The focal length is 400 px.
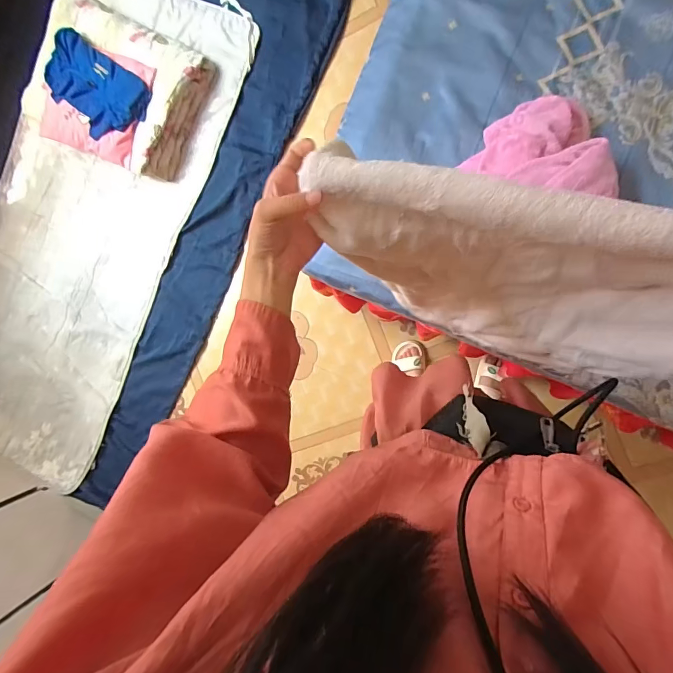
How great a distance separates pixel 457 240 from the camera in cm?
38.2

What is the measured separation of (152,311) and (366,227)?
4.904 feet

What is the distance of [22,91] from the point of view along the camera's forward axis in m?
1.520

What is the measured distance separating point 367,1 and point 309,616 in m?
1.771

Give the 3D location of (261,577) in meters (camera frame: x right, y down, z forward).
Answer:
(-0.044, 0.140, 0.231)

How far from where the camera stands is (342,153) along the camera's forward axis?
34.8cm

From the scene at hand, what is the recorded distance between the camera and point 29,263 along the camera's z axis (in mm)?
1720

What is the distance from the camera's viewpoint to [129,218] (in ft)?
5.232

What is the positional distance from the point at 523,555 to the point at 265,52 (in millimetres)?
1711

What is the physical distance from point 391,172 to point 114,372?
1691 mm

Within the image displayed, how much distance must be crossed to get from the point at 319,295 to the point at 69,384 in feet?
4.010

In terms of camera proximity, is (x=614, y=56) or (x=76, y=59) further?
(x=76, y=59)

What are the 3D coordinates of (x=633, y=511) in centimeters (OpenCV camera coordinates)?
(20.5, 12.1, 27.5)

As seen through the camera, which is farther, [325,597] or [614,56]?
[614,56]

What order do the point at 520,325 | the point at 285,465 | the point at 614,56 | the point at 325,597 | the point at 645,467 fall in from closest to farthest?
the point at 325,597
the point at 285,465
the point at 520,325
the point at 614,56
the point at 645,467

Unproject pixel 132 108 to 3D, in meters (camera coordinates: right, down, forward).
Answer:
(-0.718, -0.804, 1.404)

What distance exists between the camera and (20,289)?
174.1cm

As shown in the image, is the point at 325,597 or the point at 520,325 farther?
the point at 520,325

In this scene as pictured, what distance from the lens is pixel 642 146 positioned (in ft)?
2.604

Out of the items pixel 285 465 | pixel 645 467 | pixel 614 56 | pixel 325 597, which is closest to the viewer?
pixel 325 597

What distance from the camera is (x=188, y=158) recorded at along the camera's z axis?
1539 millimetres

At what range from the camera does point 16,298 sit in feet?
5.763

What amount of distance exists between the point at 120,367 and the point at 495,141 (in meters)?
1.592
